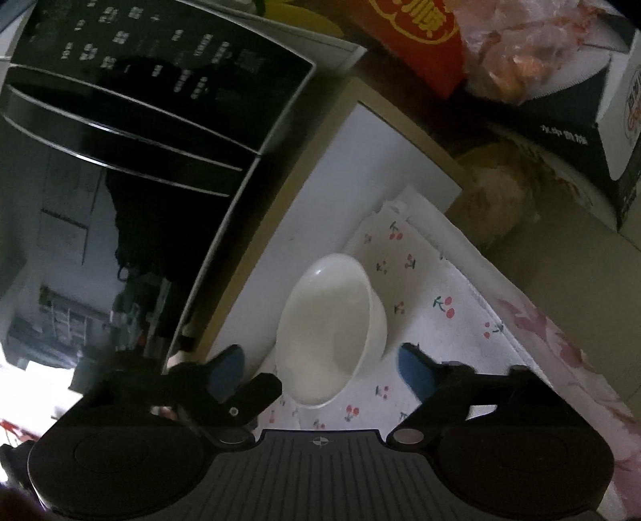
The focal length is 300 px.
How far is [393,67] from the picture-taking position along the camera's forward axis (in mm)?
304

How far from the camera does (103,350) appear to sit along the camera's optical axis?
0.840ft

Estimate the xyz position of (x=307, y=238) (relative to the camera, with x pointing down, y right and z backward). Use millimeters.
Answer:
(-38, -14, -295)

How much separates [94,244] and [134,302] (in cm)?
6.8

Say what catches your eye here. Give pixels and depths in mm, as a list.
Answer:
- white bowl (328, 325): 265 mm

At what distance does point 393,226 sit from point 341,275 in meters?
0.059

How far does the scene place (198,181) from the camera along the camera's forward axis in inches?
7.55

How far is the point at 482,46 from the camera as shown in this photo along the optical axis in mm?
221

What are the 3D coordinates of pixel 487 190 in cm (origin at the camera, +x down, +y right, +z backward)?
(-12.9, 24.8, -38.5)

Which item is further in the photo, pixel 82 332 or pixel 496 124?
pixel 496 124

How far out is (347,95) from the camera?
0.223 m

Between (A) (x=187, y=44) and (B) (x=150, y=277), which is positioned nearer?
(A) (x=187, y=44)

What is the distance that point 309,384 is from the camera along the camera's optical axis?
22.3 centimetres

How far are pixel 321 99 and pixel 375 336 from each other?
207 millimetres

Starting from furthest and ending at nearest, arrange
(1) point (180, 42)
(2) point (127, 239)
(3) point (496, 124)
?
(3) point (496, 124) → (2) point (127, 239) → (1) point (180, 42)

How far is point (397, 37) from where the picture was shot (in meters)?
0.273

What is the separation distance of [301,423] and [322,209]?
0.206 m

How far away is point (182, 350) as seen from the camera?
391 millimetres
